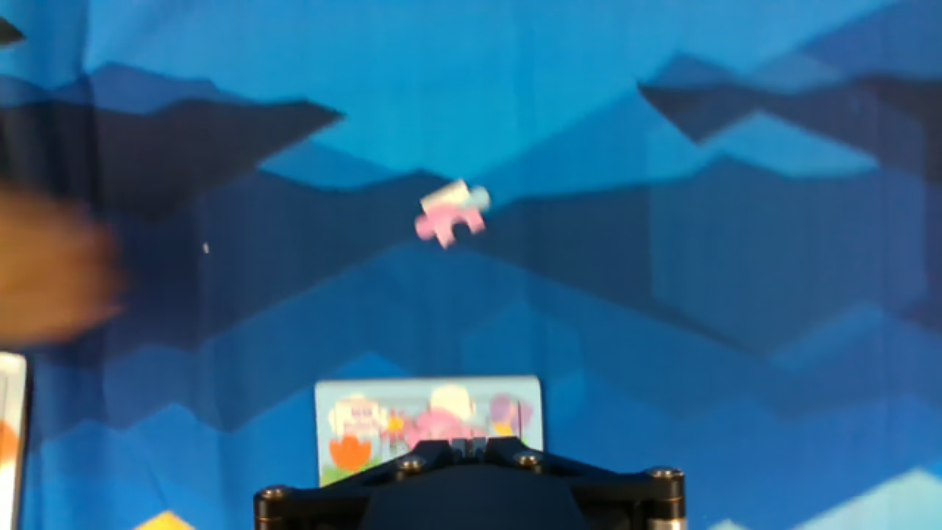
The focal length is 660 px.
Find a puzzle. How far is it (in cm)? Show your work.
Position in the image: (380, 414)
Edge pixels: (316, 433), (540, 422)
Size in pixels = sqrt((540 - 316)**2 + (433 - 422)**2) = 224 px
Actual size ~ 15.0 cm
Distance from the camera = focal length * actual size / size in pixels = 660 * 15.0 / 224 = 44.2 cm
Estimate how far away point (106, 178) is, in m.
0.437
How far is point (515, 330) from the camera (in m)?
0.436
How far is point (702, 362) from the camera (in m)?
0.433
